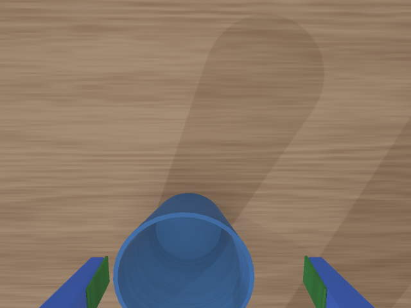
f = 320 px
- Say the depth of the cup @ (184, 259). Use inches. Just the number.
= 11.3
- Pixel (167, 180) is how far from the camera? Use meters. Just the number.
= 0.278
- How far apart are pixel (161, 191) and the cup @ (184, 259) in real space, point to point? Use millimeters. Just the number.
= 66
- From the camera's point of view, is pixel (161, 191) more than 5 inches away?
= yes
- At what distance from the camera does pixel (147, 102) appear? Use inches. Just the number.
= 10.4
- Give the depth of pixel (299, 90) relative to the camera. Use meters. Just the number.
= 0.265
